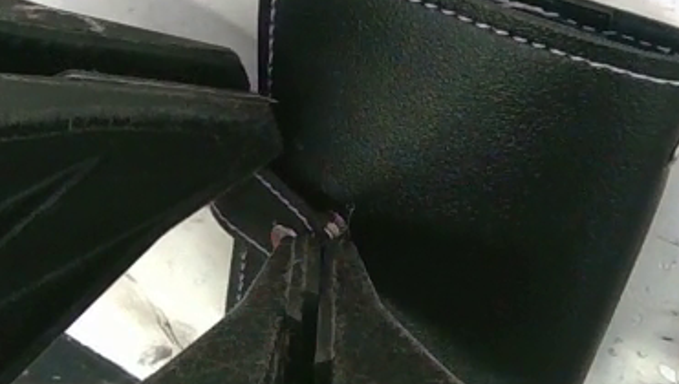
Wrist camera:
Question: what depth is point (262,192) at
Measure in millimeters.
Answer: 162mm

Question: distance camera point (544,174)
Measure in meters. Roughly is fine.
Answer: 0.13m

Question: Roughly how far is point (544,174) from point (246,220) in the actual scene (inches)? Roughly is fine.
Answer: 3in

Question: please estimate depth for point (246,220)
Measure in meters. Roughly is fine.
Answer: 0.17m

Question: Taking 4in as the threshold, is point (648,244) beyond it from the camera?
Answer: yes

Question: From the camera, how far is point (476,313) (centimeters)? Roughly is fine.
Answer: 15cm

